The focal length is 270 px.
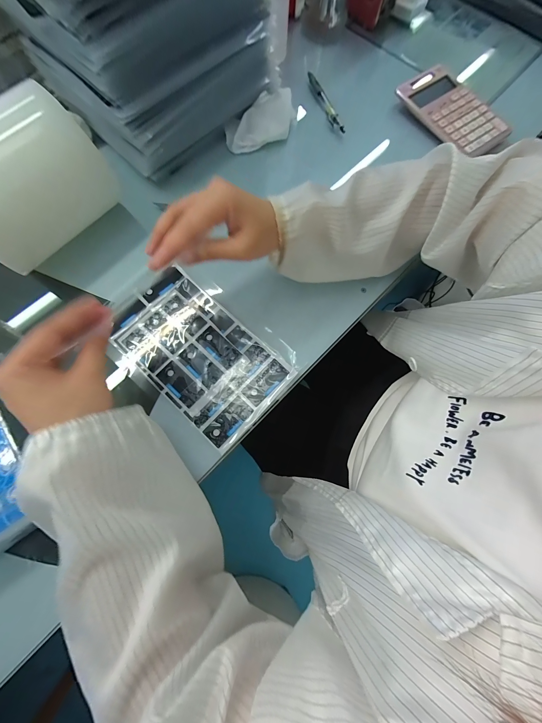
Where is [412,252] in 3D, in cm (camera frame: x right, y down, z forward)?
(17.7, -13.6, 33.2)

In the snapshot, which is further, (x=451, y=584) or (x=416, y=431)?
(x=416, y=431)

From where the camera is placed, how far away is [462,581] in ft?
0.504

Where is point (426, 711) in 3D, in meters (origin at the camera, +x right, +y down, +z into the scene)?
(0.077, 0.174, 0.131)

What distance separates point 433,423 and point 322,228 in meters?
0.220

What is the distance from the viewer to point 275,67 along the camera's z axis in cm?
41.9

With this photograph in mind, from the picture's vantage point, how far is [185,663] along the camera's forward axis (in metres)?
0.192

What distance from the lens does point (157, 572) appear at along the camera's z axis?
0.195 m

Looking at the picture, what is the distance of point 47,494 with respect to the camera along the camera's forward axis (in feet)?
0.556

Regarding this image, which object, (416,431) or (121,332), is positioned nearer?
(416,431)

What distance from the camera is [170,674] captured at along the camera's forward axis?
0.184 meters

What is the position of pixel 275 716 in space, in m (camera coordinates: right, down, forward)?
(0.003, 0.216, 0.161)

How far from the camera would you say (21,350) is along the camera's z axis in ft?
0.632

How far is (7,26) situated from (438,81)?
2.066 feet

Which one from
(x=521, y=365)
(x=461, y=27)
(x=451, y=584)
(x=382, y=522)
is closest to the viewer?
(x=451, y=584)

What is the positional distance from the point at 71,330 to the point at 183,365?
5.11 inches

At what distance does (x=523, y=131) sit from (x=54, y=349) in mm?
892

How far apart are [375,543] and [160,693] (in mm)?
176

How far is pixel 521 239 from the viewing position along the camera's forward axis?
23.3 cm

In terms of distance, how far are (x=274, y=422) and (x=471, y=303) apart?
1.099ft

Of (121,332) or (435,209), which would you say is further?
(121,332)

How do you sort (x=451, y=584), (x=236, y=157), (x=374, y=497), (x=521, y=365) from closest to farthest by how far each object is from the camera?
(x=451, y=584)
(x=521, y=365)
(x=374, y=497)
(x=236, y=157)

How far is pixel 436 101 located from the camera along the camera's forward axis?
0.433 meters
